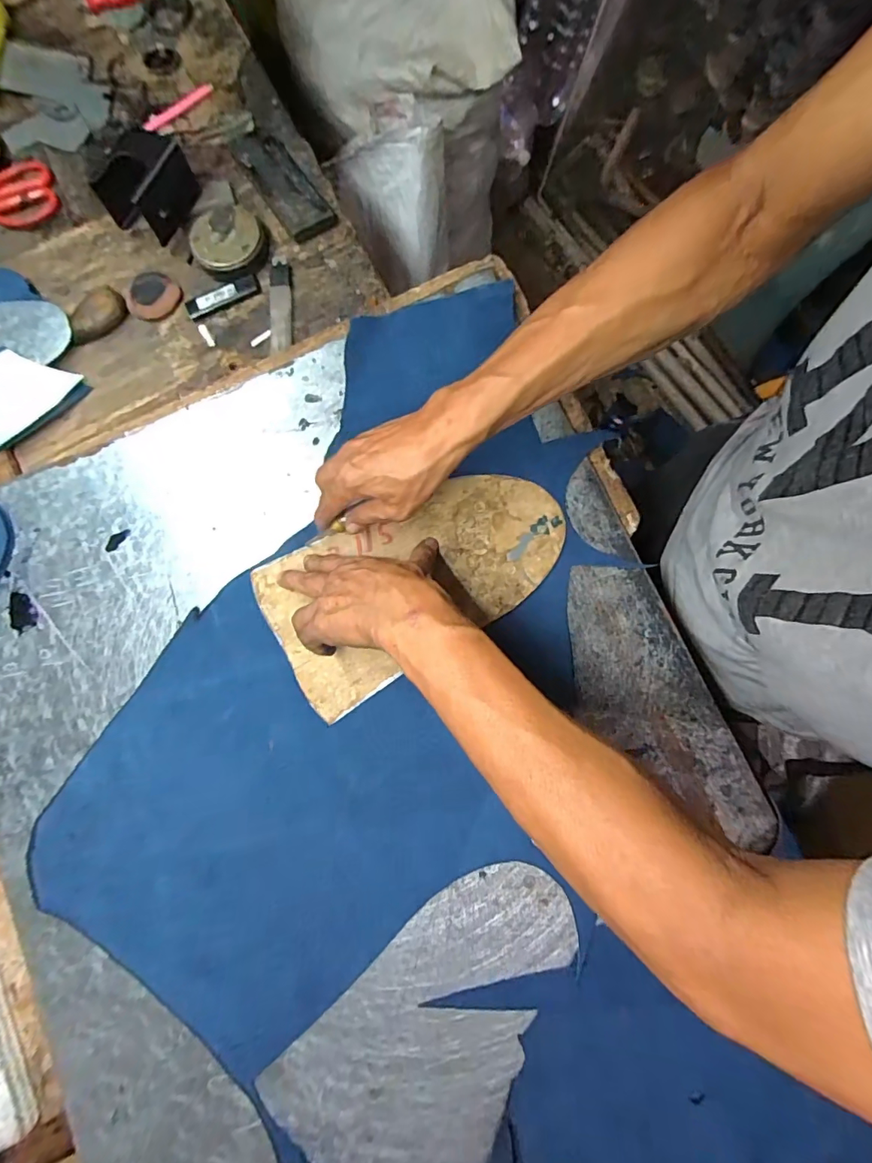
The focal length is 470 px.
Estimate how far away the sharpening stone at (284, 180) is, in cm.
53.7
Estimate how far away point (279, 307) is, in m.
0.506
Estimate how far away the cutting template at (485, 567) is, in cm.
44.3
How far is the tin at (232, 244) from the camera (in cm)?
51.4
